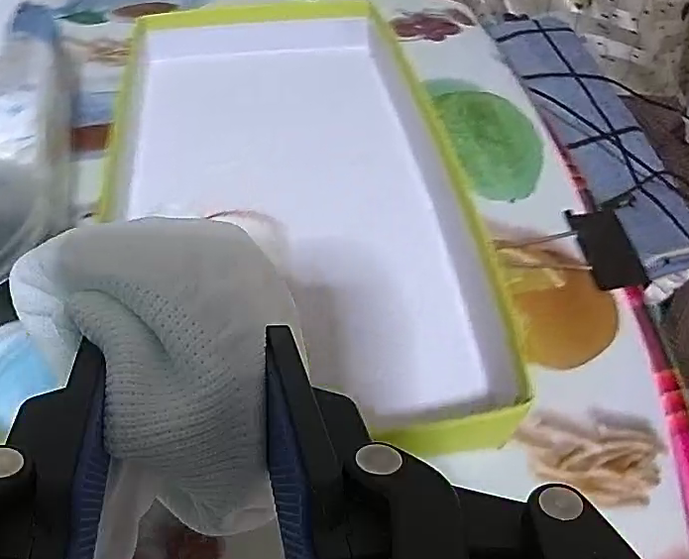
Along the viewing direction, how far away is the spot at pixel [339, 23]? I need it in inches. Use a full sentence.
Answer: From the viewpoint of this photo, the spot at pixel [339, 23] is 14.6in away.
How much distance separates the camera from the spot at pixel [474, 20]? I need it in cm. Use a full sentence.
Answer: The spot at pixel [474, 20] is at a depth of 42.5cm.
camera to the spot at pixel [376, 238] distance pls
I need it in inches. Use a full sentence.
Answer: The z-distance from the camera to the spot at pixel [376, 238] is 11.0in.
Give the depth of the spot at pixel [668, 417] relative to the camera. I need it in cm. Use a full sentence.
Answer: In this image, the depth of the spot at pixel [668, 417] is roughly 22.8cm.
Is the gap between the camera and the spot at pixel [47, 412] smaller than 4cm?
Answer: no
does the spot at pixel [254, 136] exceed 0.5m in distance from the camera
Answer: no
